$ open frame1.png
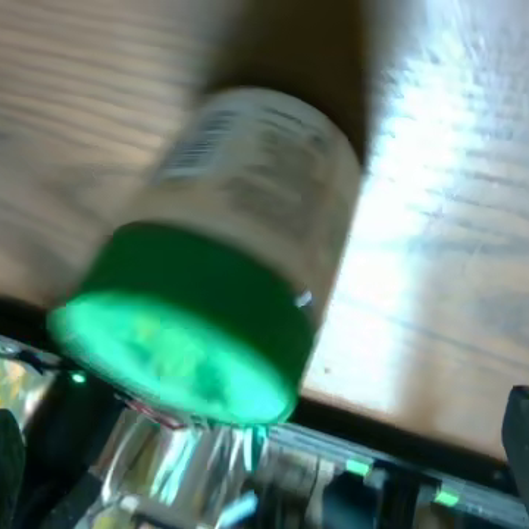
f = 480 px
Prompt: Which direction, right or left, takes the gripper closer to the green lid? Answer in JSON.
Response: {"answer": "left"}

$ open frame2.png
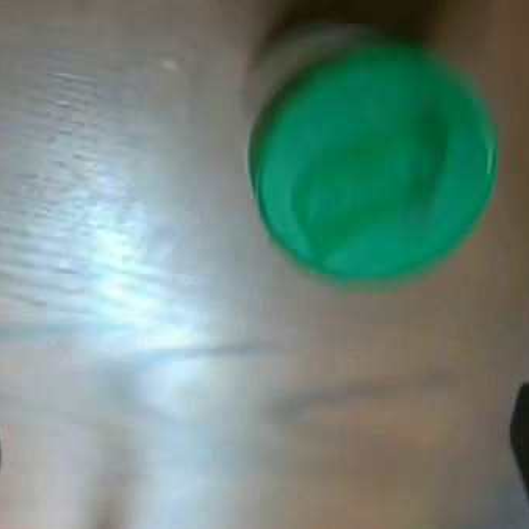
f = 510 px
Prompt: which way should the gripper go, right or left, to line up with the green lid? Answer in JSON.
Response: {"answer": "right"}

